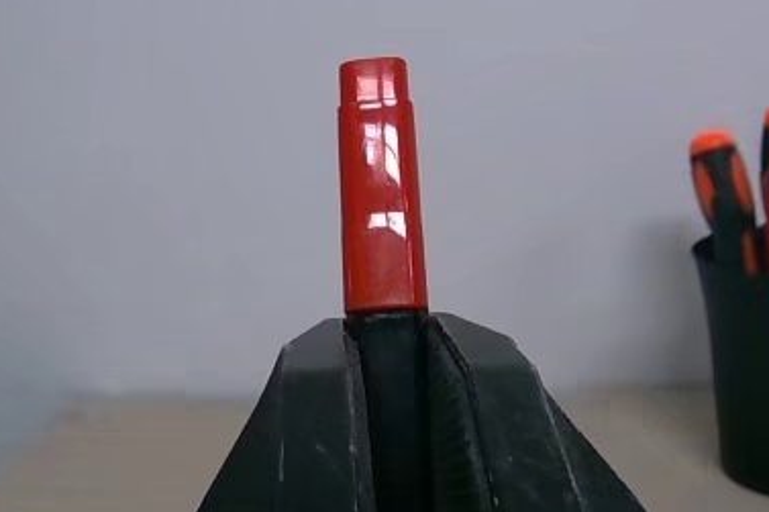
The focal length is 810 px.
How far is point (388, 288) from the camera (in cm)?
9.9
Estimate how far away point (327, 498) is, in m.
0.064
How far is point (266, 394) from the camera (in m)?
0.080
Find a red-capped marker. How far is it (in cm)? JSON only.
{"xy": [380, 186], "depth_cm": 10.5}
